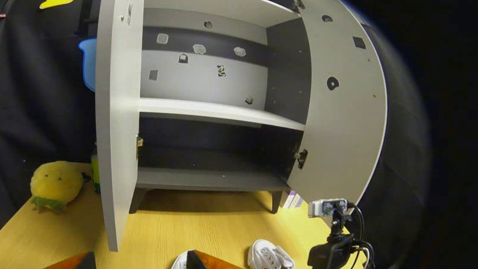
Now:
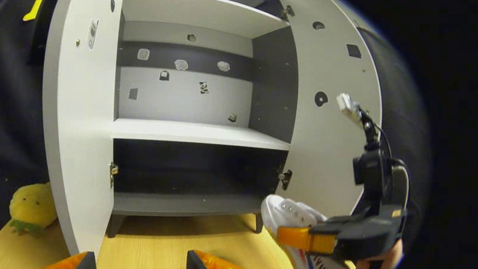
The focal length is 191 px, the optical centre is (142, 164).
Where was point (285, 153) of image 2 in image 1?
[301, 133]
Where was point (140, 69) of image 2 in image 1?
[159, 52]
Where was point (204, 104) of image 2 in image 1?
[222, 86]
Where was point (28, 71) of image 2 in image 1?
[48, 55]
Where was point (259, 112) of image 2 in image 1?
[274, 96]
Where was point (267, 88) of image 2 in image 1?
[281, 73]
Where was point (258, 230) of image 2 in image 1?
[273, 210]
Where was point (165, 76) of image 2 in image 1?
[184, 59]
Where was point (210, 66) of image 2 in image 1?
[227, 52]
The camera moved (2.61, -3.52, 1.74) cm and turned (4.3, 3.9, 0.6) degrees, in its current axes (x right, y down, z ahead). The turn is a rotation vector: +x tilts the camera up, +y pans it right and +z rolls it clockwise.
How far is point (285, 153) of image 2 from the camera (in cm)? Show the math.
Same point in image 1: (301, 133)
Lens distortion: too large to triangulate
Depth by eye ≈ 40.3 cm
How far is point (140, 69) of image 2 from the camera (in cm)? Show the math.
Same point in image 1: (159, 52)
Lens distortion: too large to triangulate
Depth by eye ≈ 59.2 cm
